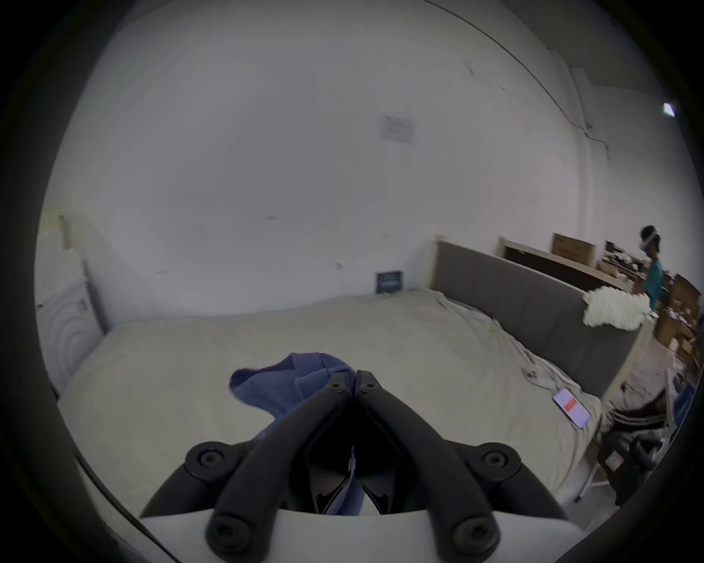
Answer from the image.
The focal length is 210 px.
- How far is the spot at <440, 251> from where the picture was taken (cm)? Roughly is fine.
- 113 cm
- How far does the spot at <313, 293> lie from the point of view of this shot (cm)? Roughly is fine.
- 112 cm
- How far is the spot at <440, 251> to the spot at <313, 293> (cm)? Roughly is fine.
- 77 cm
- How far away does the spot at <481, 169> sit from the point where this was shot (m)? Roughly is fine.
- 1.20 m
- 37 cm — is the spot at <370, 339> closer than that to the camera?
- no
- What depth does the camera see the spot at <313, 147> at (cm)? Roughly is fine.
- 86 cm
